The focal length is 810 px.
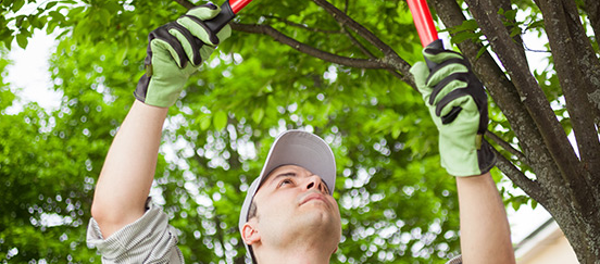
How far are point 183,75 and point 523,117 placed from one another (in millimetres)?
1454

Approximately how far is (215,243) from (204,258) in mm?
313

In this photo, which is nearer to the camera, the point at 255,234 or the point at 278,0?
the point at 255,234

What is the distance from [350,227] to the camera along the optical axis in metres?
12.8

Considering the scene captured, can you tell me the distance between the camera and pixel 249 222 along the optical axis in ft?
9.02

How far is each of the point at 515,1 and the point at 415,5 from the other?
11.1 ft

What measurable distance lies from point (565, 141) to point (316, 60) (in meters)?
3.15

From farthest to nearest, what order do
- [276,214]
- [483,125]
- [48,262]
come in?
1. [48,262]
2. [276,214]
3. [483,125]

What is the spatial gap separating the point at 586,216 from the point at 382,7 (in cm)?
312

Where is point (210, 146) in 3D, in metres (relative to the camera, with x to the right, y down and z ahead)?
(-1.54, 0.24, 13.94)

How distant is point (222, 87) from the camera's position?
11823mm

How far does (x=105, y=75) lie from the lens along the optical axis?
13.5 meters

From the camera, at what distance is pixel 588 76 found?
115 inches

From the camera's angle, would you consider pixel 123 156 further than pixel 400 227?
No

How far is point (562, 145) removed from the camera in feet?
8.86

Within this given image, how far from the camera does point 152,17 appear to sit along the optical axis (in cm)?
530

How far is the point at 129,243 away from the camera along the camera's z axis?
2123 mm

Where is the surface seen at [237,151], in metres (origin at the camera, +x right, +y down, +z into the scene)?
(-1.07, 0.34, 13.92)

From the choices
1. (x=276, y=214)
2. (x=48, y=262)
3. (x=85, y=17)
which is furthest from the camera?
(x=48, y=262)

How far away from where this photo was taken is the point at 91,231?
2.17m

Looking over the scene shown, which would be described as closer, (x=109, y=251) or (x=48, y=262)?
(x=109, y=251)

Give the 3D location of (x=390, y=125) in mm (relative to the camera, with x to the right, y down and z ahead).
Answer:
(747, -54, 6666)

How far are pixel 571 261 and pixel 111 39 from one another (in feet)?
29.6
